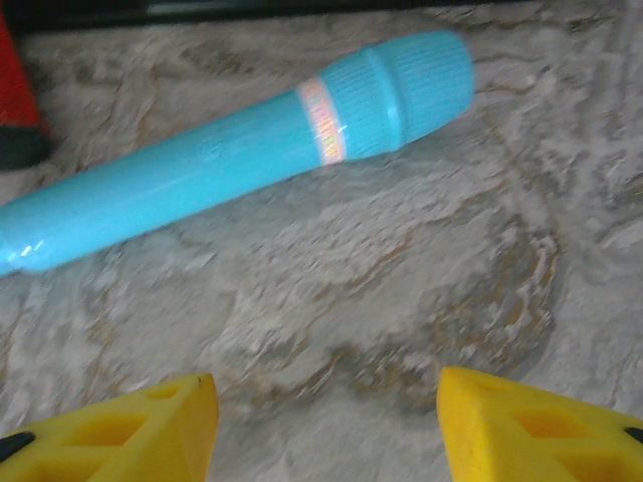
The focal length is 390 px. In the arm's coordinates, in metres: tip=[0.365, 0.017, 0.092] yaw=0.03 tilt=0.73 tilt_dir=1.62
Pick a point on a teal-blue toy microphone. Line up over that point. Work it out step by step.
Teal-blue toy microphone: at (400, 87)
Where the gripper would land: (330, 376)
Error right in the picture ~ 0.030 m
Error up in the picture ~ 0.106 m
Picture right, in the arm's axes = (cos(yaw), sin(yaw)) = (cos(0.03), sin(0.03)) = (1.000, 0.030)
Picture up, in the arm's axes = (-sin(yaw), cos(yaw)) = (-0.030, 1.000)
Move = error right * picture right + error up * picture up = 0.030 * (1.000, 0.030) + 0.106 * (-0.030, 1.000) = (0.027, 0.107) m
New position = tip + move = (0.365, 0.017) + (0.027, 0.107) = (0.392, 0.124) m
Distance to move = sqrt(0.027**2 + 0.107**2) = 0.110 m
Lined up already (within 0.02 m)? 0.110 >= 0.02, so no
